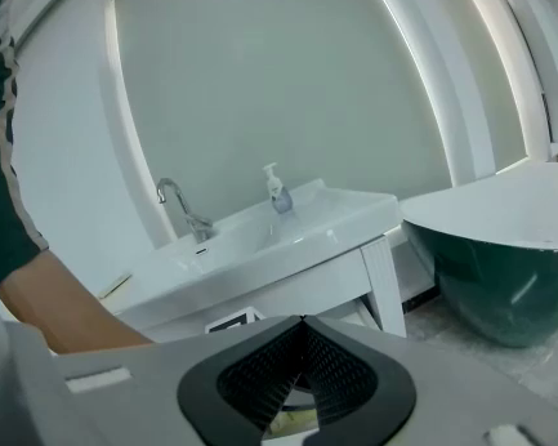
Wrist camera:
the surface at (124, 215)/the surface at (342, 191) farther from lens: surface at (124, 215)
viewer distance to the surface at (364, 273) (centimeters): 30.6
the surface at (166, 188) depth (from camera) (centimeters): 90.9
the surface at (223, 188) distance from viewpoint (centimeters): 91.2
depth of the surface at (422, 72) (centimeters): 74.2
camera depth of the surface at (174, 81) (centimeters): 79.5
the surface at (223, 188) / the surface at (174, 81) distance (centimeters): 60.1
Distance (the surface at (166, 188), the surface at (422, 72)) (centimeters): 149.2
